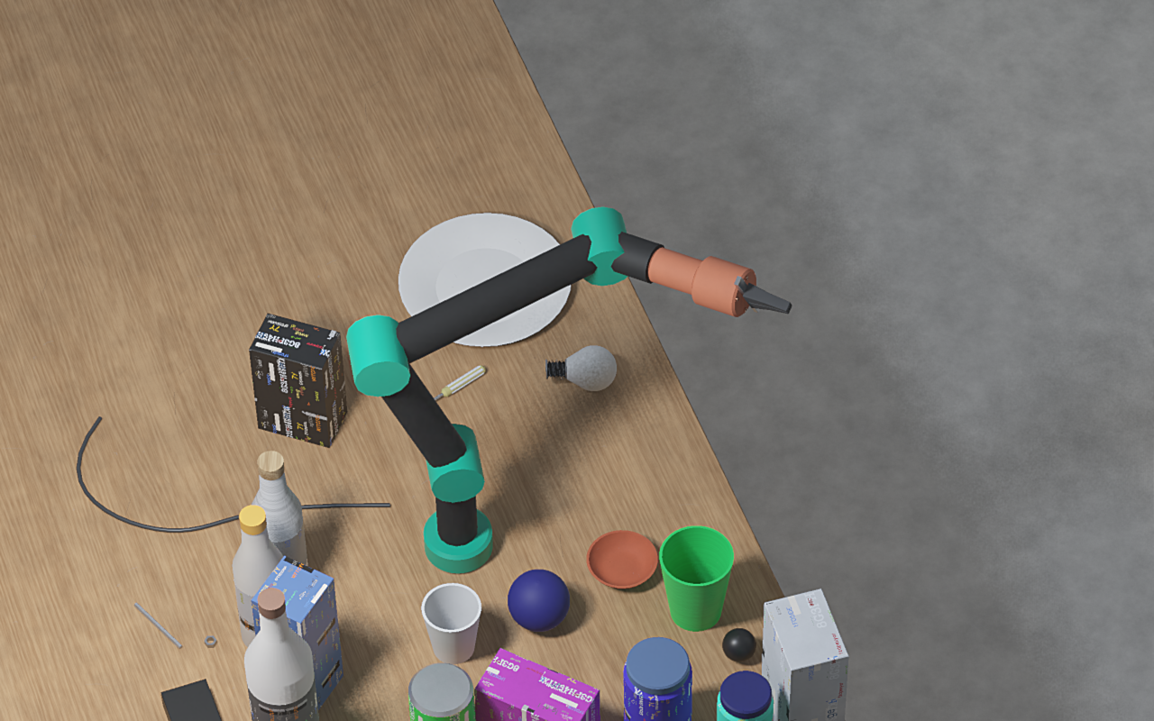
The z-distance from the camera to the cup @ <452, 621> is 495 centimetres.
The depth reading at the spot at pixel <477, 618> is 488 centimetres.
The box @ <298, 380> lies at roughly 505 centimetres from the camera.
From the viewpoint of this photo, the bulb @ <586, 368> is 514 centimetres away.
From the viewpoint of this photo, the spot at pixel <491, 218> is 534 centimetres away.
